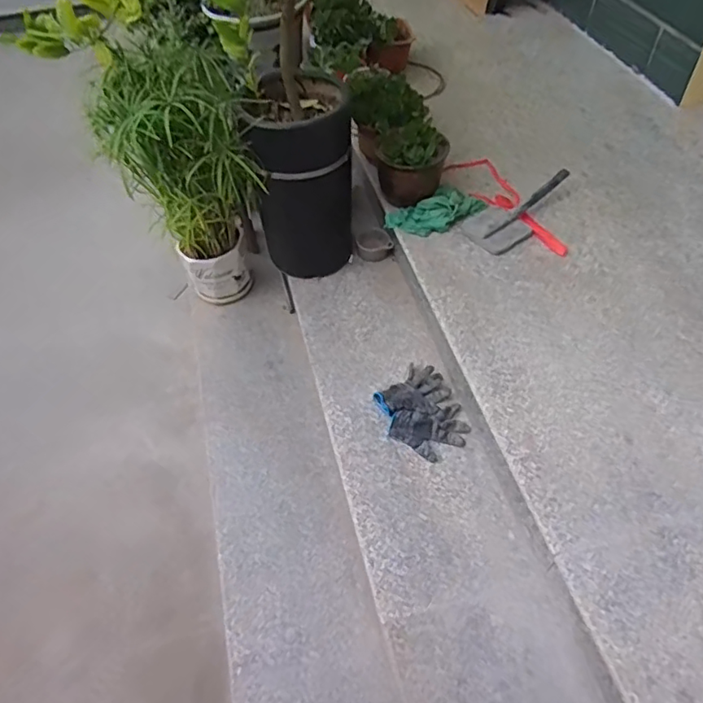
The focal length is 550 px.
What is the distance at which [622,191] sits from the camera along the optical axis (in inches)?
63.09

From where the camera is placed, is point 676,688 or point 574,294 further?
point 574,294

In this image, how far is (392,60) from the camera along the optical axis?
6.158 ft

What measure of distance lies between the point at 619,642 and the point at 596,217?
109.1 cm

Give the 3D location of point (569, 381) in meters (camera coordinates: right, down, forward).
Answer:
(0.473, 0.065, 1.203)

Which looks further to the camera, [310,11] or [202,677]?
[310,11]

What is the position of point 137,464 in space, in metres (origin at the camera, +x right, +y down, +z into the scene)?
(-0.615, 0.323, 1.586)

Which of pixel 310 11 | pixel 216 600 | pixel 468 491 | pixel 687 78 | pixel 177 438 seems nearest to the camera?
pixel 468 491

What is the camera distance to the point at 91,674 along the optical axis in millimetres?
1284

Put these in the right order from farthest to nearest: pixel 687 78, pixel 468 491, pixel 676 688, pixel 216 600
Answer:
pixel 687 78
pixel 216 600
pixel 468 491
pixel 676 688

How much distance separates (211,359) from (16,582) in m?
0.758

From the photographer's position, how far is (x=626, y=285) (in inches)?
54.21

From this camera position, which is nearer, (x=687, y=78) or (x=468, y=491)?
(x=468, y=491)

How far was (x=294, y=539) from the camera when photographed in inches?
51.59

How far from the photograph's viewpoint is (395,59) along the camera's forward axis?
1895 millimetres

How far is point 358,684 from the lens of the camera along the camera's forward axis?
1.112 m

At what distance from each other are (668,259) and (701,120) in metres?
0.679

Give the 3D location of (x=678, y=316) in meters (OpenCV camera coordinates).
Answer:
(0.775, -0.084, 1.313)

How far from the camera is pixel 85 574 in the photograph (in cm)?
141.8

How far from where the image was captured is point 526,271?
1417 mm

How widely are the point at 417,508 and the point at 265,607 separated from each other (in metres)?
0.400

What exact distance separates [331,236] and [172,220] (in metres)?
0.430

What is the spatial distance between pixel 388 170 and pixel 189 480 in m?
1.030
